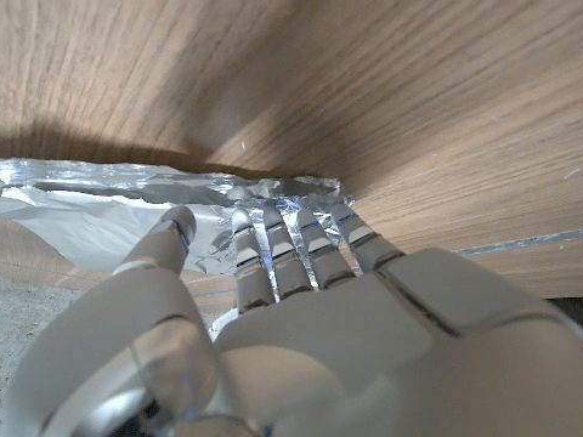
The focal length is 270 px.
Can you tell if the spot at column 431, row 147 is closer to the camera than the spot at column 476, row 192?

yes

Can you tell if the spot at column 57, row 149 is closer to the camera than the spot at column 26, row 119?

no

Is the spot at column 311, row 180 less than 0.29 m away from where the picture was taken?

yes

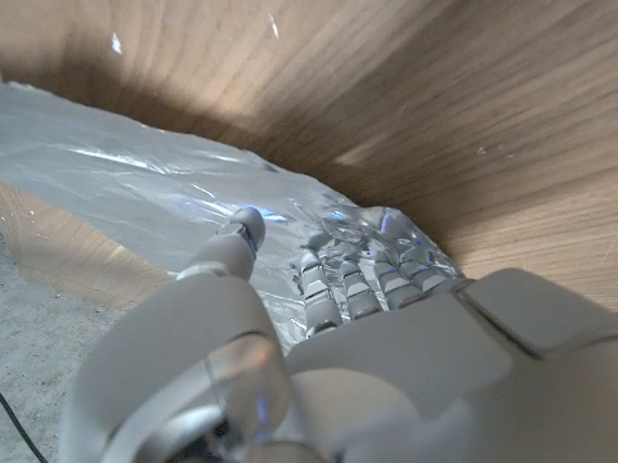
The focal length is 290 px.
Can you tell if the spot at column 32, row 440 is closer to the camera than the spot at column 166, row 31?

no

Can you tell if the spot at column 80, row 335 is closer to the camera than the spot at column 164, row 40?

no

Is the spot at column 139, row 40 less than 0.08 m away from where the picture was taken?

no

